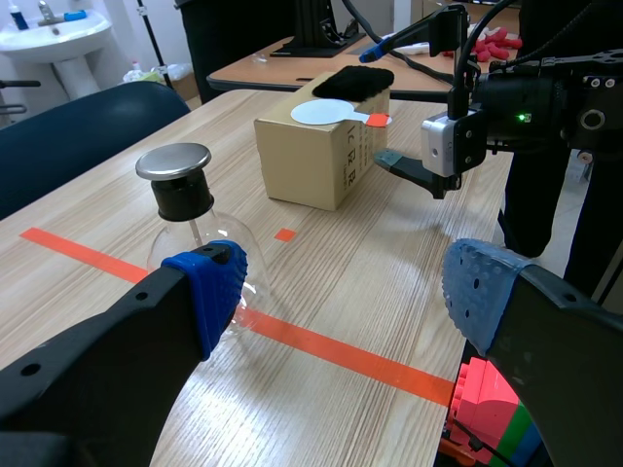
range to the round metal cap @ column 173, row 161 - 25 cm
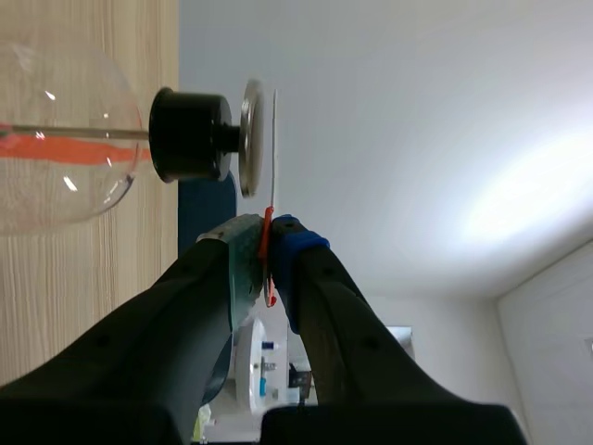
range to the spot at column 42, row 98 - 23 cm
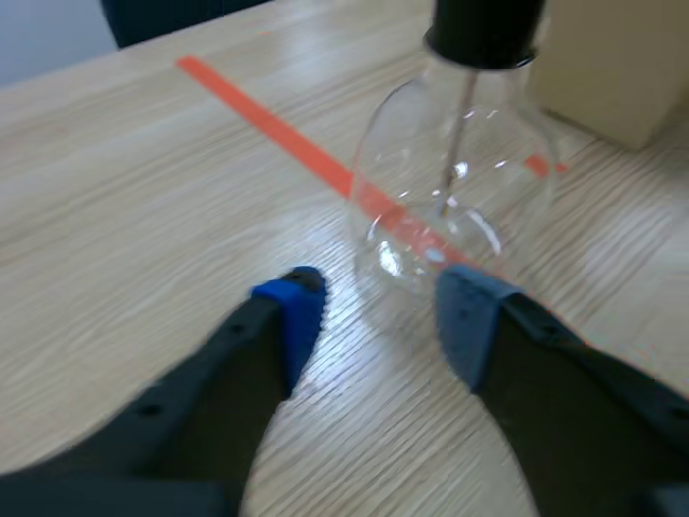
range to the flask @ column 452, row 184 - 16 cm
